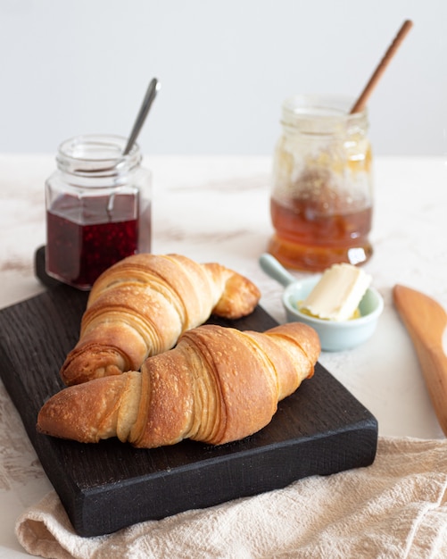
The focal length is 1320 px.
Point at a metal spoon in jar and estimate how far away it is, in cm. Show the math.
Location: (138, 126)
Endpoints: (108, 213), (154, 78)
Size in the image = √((154 - 108)² + (213 - 78)²) = 143 px
Actual size ≈ 9.4 cm
Depth = focal length × actual size / size in the image = 1320 × 9.4 / 143 = 86.8 cm
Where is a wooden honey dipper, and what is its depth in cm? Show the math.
Location: (381, 67)
Endpoints: (351, 113), (409, 20)
Size in the image = √((409 - 351)² + (113 - 20)²) = 110 px
Actual size ≈ 7.5 cm
Depth = focal length × actual size / size in the image = 1320 × 7.5 / 110 = 90.0 cm
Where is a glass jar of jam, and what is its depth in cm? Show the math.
Location: (321, 185)
Endpoints: (318, 271), (323, 97)
Size in the image = √((323 - 318)² + (271 - 97)²) = 174 px
Actual size ≈ 12.1 cm
Depth = focal length × actual size / size in the image = 1320 × 12.1 / 174 = 91.8 cm
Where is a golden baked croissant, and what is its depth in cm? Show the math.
Location: (190, 389)
Endpoints: (40, 429), (318, 354)
Size in the image = √((318 - 40)² + (429 - 354)²) = 288 px
Actual size ≈ 15.1 cm
Depth = focal length × actual size / size in the image = 1320 × 15.1 / 288 = 69.2 cm
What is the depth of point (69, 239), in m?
0.865
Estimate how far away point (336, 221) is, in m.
0.919
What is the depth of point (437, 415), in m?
0.767
